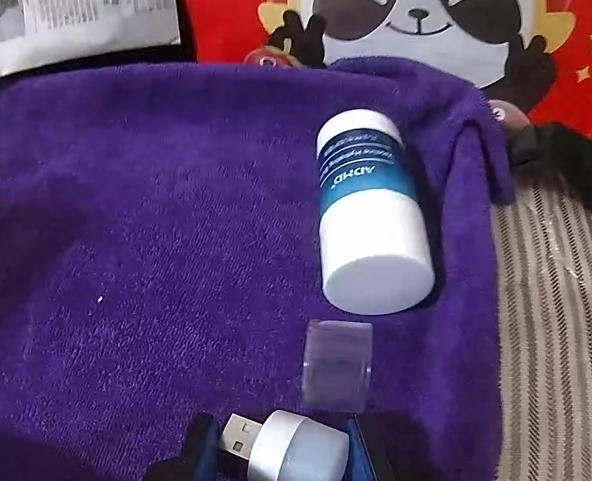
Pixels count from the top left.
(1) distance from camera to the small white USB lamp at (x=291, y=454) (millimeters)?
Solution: about 96 millimeters
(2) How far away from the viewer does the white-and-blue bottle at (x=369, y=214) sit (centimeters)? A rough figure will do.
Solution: about 13 centimeters
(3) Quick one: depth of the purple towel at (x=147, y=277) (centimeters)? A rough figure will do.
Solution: about 16 centimeters
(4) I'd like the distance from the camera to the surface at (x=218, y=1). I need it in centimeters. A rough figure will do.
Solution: about 19 centimeters
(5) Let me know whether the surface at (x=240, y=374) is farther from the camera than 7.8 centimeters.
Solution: yes
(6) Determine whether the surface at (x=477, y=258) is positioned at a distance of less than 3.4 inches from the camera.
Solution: no
